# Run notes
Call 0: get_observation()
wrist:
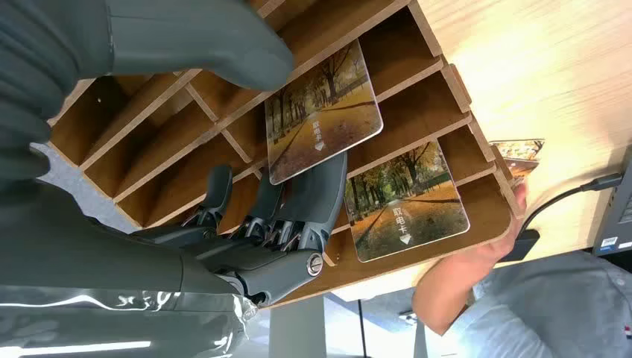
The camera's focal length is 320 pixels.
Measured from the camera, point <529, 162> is 28.6 cm away.
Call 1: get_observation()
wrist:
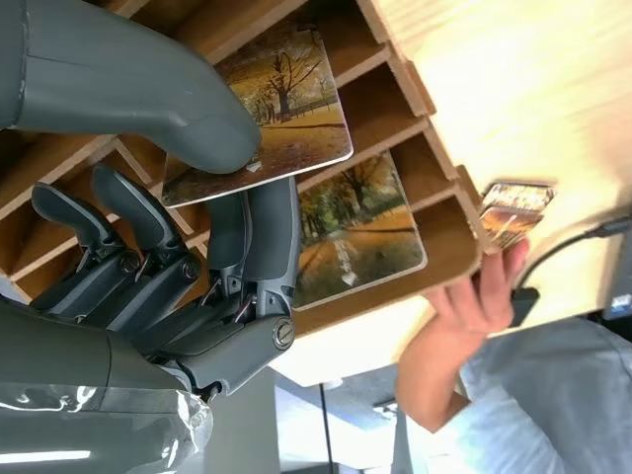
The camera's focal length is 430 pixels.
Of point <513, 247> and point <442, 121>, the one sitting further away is point <513, 247>.
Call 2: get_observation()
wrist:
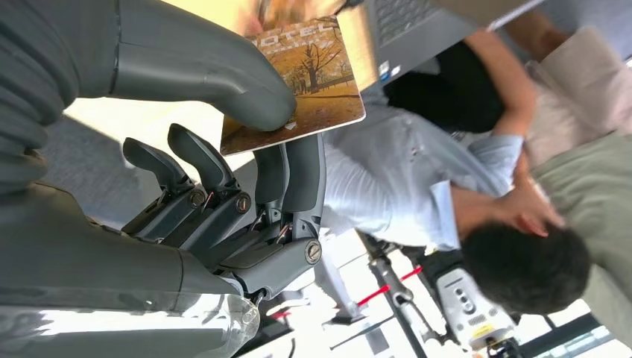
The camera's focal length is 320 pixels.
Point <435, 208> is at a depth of 59.8 cm.
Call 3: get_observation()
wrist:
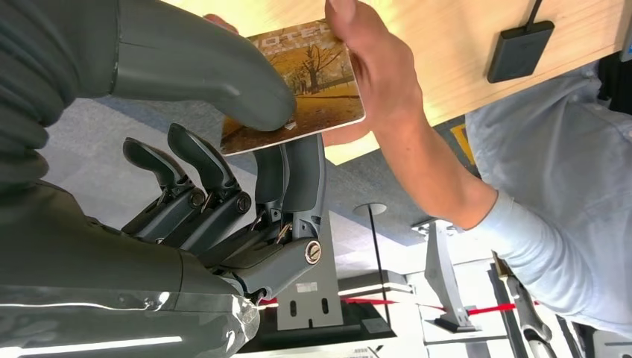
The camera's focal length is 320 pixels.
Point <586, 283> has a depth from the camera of 36.2 cm.
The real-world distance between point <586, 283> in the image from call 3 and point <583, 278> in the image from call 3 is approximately 0.7 cm.
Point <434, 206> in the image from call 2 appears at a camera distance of 59.8 cm.
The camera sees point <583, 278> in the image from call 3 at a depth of 36.2 cm.
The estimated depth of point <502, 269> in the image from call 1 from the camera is 34.9 cm.
